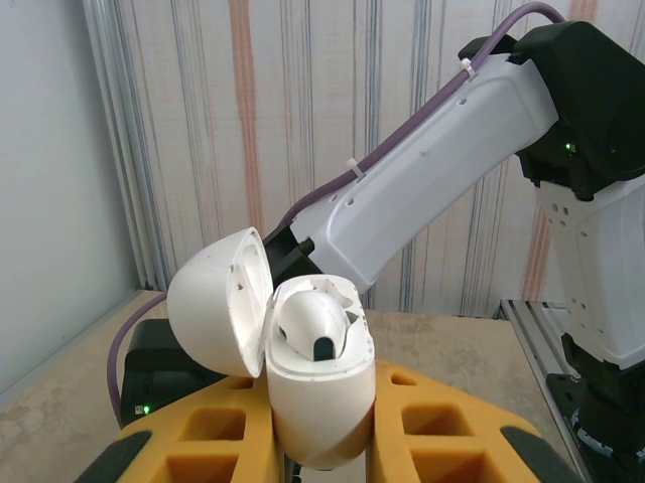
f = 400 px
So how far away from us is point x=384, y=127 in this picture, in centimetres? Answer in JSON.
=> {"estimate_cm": 68.2}
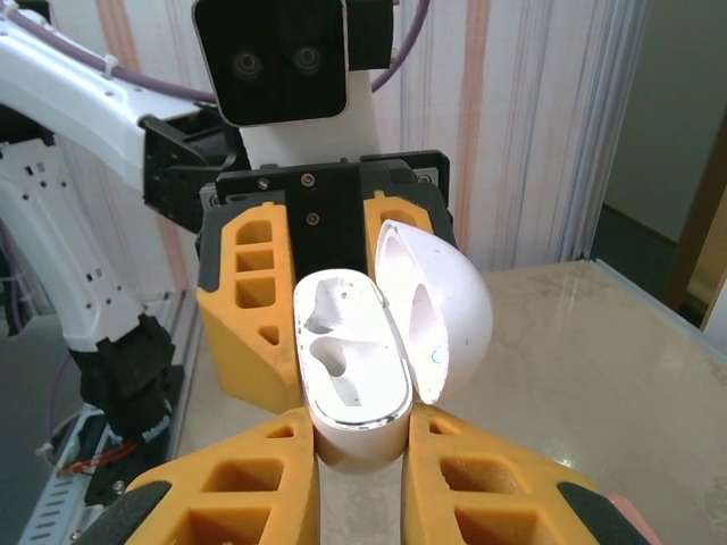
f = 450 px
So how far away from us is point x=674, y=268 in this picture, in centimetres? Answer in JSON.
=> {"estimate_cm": 155.9}
